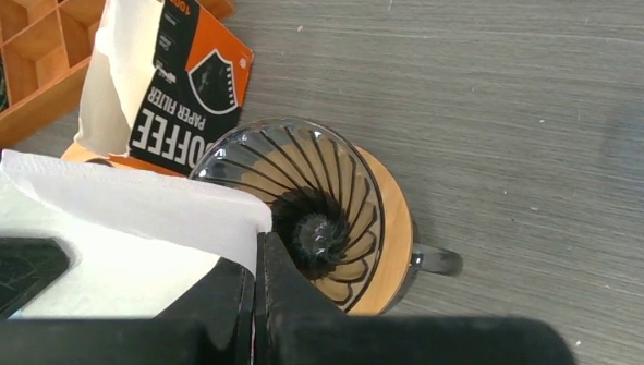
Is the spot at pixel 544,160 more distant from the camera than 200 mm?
Yes.

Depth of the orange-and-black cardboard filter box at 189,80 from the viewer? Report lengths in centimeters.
35.7 cm.

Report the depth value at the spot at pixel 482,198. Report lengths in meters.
0.361 m.

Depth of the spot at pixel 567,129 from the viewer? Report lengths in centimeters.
35.4 cm.

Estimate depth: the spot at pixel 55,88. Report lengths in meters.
0.454 m.

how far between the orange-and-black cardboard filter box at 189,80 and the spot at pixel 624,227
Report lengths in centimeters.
32.0 cm.

